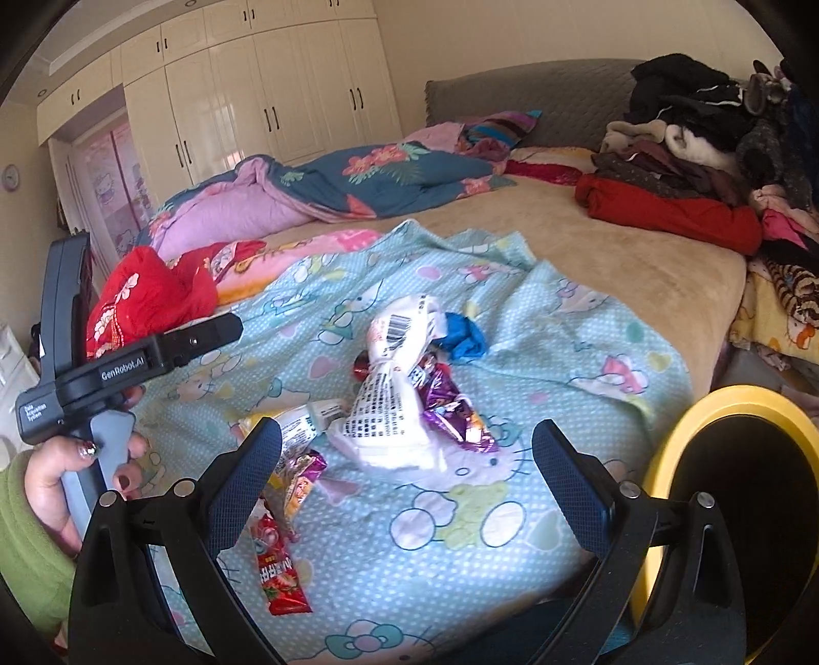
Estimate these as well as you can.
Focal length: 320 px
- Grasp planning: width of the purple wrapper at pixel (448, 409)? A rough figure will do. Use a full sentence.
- Edge to edge, the purple wrapper at pixel (448, 409) spans 0.03m.
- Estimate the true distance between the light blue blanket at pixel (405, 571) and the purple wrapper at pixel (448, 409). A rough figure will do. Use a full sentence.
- The distance of the light blue blanket at pixel (405, 571) from the purple wrapper at pixel (448, 409) is about 0.12m.
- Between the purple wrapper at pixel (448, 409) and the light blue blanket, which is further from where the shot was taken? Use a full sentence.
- In this photo, of the light blue blanket and the purple wrapper at pixel (448, 409), the more distant one is the purple wrapper.
